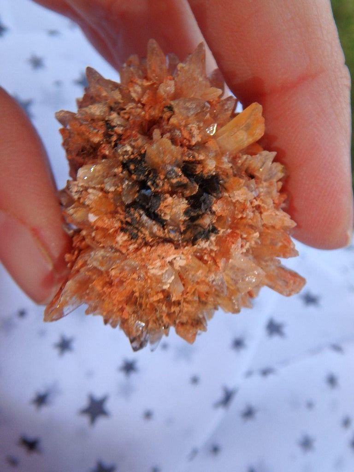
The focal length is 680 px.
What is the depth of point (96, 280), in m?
0.11
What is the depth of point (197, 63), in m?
0.12
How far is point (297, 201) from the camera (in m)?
0.13
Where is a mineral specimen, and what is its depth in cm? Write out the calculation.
Pixel: (170, 200)
Edge pixels: (151, 40), (186, 339)
Size in the image = √((186 − 151)² + (339 − 40)²) = 301 px
Physical size ≈ 5.0 cm
Depth = focal length × physical size / size in the image = 680 × 5.0 / 301 = 11.3 cm
